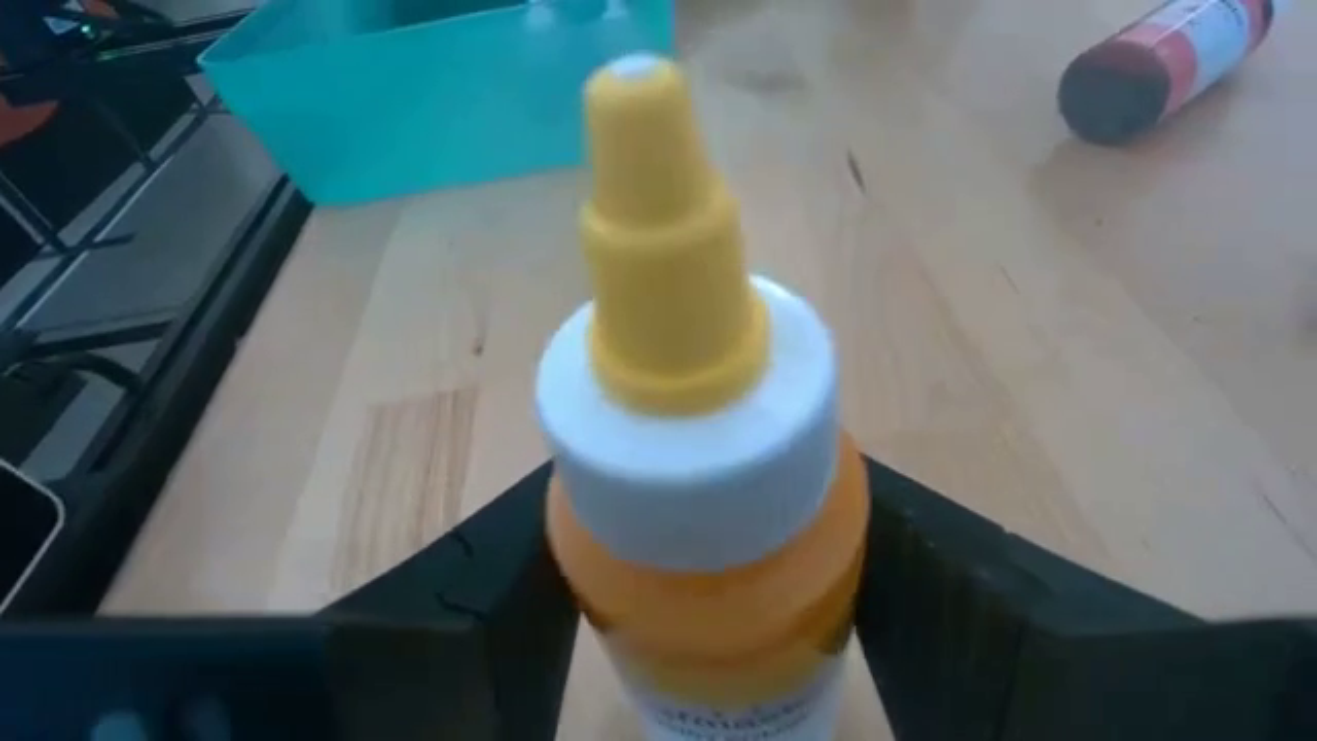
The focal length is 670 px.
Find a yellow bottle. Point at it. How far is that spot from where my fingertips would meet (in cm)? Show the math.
Where the fingertips would meet: pixel (722, 482), depth ~ 10.9 cm
Yellow bottle: pixel (710, 490), depth ~ 5.9 cm
Forward = object depth - fingertip depth = 5.9 - 10.9 = -5.0 cm
Right of the fingertips ~ -0.6 cm
Down from the fingertips ~ -0.8 cm
Total distance = sqrt(forward**2 + right**2 + down**2) = sqrt((-5.0)**2 + (-0.6)**2 + (-0.8)**2) = 5.1 cm
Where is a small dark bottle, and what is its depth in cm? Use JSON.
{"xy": [1132, 81], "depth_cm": 22.1}
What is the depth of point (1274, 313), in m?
0.173
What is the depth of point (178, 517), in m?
0.182
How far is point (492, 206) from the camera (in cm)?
27.4
